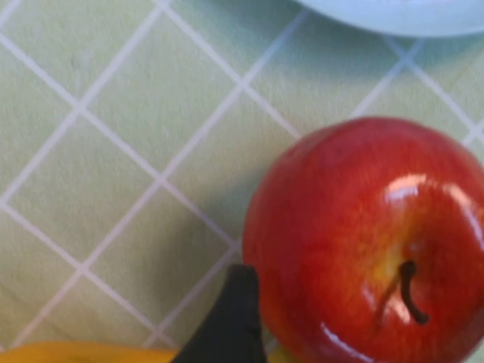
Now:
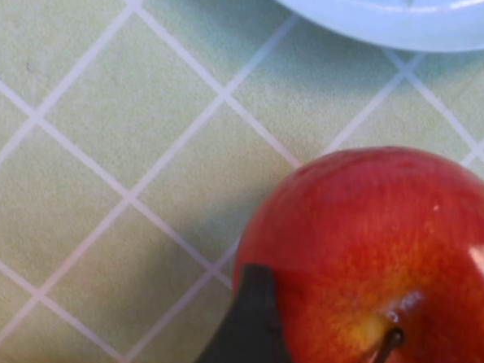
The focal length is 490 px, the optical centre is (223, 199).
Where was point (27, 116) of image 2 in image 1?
[72, 107]
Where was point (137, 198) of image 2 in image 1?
[167, 180]
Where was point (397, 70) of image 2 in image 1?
[398, 58]
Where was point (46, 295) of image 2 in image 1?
[89, 269]
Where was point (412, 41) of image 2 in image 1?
[408, 30]
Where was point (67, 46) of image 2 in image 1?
[106, 46]
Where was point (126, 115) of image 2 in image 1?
[157, 105]
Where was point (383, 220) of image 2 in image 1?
[382, 170]
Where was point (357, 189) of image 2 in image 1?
[359, 146]
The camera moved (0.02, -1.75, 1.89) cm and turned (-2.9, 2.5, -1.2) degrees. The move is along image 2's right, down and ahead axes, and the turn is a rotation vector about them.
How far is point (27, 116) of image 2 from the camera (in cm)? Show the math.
In image 1: (72, 107)
Lens distortion: small
Corrected for the turn = (72, 107) rotated by (2.9, -2.5, 1.2) degrees = (49, 76)
Disparity in y = 76 - 116 = -40 px
Pixels from centre = 76 - 199 = -123 px
Depth = (focal length × move down - pixels from centre × move ahead) / disparity = (490 × (-1.75) - (-123) × 1.89) / (-40) = (-857.5 - (-232.47)) / (-40) = -625.03 / (-40) = 15.6 cm
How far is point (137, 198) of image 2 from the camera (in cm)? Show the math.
In image 1: (167, 180)
Lens distortion: small
Corrected for the turn = (167, 180) rotated by (2.9, -2.5, 1.2) degrees = (146, 153)
Disparity in y = 153 - 198 = -45 px
Pixels from centre = 153 - 199 = -46 px
Depth = (focal length × move down - pixels from centre × move ahead) / disparity = (490 × (-1.75) - (-46) × 1.89) / (-45) = (-857.5 - (-86.94)) / (-45) = -770.56 / (-45) = 17.1 cm
